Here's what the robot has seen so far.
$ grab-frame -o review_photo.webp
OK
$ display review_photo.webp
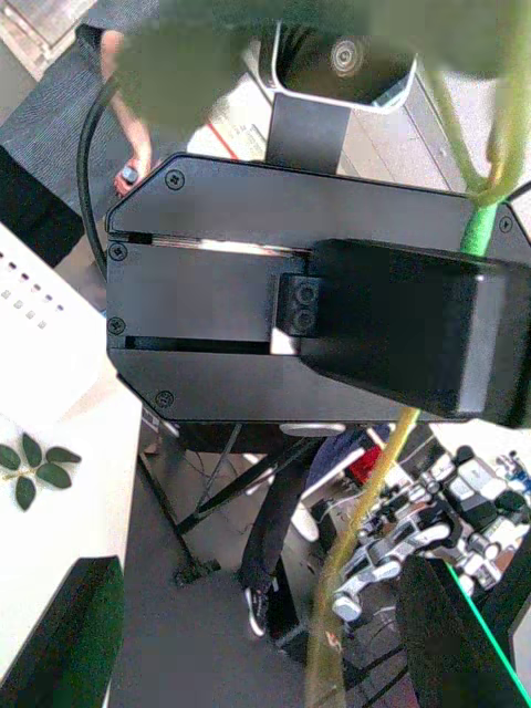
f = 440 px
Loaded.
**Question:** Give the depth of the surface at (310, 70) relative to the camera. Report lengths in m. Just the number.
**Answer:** 0.12

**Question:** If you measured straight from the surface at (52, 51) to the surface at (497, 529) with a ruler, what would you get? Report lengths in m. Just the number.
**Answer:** 5.13

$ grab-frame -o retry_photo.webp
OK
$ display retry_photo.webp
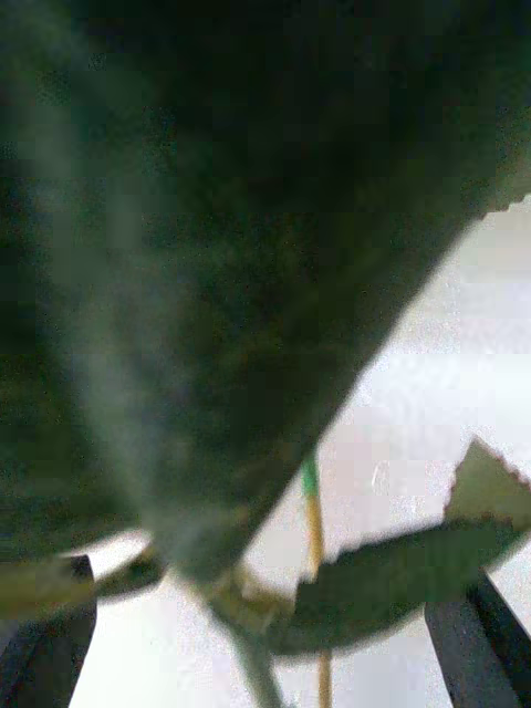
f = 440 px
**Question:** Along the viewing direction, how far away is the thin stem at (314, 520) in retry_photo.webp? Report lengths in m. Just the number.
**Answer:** 0.13

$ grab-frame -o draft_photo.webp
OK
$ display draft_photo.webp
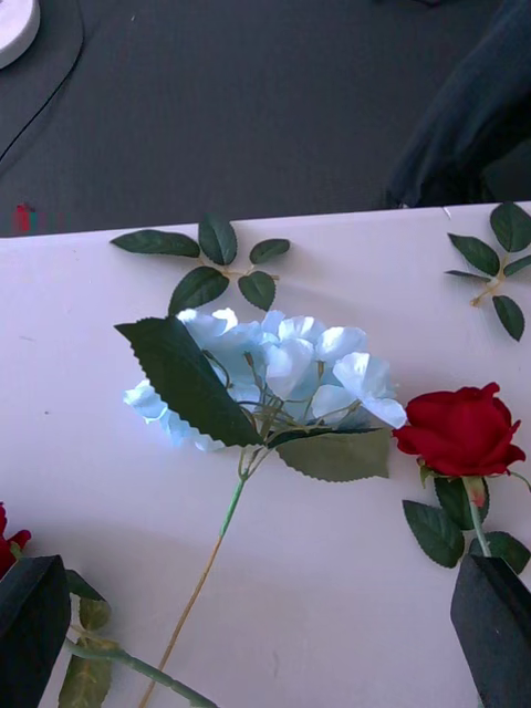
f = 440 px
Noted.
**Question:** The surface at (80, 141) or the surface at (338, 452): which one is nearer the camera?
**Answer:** surface at (338, 452)

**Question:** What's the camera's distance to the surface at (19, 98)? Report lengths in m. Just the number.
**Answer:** 1.26

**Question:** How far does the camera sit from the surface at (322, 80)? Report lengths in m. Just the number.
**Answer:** 1.45

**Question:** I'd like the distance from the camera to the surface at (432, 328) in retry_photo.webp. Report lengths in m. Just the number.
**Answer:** 0.13

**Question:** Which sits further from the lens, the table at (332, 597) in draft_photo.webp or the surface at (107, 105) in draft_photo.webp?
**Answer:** surface at (107, 105) in draft_photo.webp

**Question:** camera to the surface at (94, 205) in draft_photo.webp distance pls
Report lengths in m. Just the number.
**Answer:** 1.19

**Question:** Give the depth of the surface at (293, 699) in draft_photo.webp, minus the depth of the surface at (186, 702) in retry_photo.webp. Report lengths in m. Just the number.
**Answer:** 0.17

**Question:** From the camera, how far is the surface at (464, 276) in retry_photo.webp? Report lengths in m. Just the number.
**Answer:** 0.13

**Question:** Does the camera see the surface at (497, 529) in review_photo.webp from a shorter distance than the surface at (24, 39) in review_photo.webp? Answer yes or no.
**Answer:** Yes.

